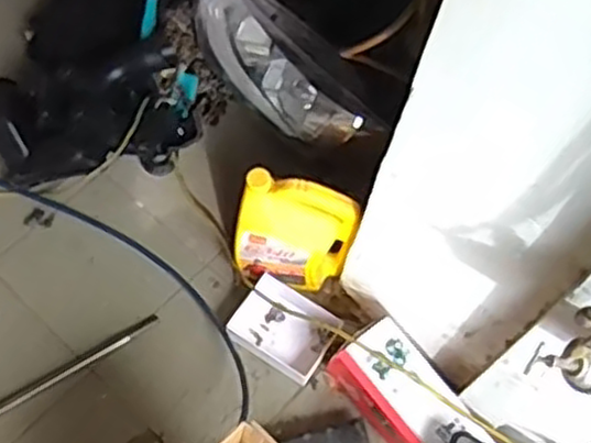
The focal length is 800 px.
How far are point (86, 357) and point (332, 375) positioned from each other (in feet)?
1.50

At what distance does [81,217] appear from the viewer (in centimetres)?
159.3

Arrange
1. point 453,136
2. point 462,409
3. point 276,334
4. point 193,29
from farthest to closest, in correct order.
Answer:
point 193,29 → point 276,334 → point 462,409 → point 453,136

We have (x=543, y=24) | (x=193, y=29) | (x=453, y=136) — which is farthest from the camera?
(x=193, y=29)

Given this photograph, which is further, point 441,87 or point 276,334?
point 276,334

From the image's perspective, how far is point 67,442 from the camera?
4.611 ft

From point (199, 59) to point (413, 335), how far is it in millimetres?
770

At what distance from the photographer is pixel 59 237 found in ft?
5.06

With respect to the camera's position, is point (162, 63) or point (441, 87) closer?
point (441, 87)

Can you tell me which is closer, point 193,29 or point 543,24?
point 543,24

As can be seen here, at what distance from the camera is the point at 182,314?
1488 mm

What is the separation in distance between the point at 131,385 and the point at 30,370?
0.19m

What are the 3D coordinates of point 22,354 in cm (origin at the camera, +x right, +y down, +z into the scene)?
(-51.1, 24.9, 144.2)

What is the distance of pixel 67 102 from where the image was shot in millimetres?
1535

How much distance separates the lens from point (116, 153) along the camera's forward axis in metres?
1.54

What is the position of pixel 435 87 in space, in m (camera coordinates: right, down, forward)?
(0.162, -0.157, 0.980)

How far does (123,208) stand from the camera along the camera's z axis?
1631 millimetres

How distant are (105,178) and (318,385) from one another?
0.61 m

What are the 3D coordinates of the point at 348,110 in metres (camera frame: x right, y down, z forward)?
(0.097, -0.210, 1.558)

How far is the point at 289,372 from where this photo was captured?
1482 mm

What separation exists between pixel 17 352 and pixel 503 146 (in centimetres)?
95.8

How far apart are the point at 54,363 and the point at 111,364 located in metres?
0.11

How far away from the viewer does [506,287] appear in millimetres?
1144
